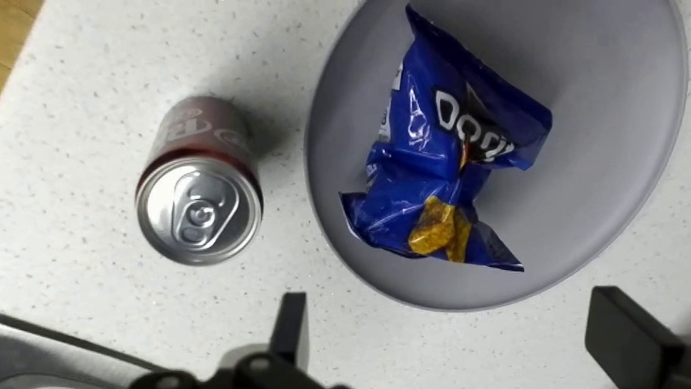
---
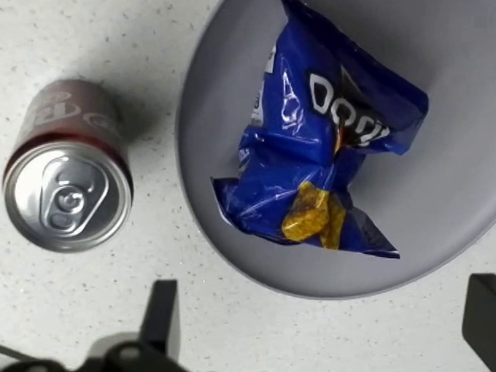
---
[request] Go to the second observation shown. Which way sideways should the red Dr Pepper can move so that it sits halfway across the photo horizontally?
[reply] Right
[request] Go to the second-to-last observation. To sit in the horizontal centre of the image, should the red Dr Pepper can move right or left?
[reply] Right
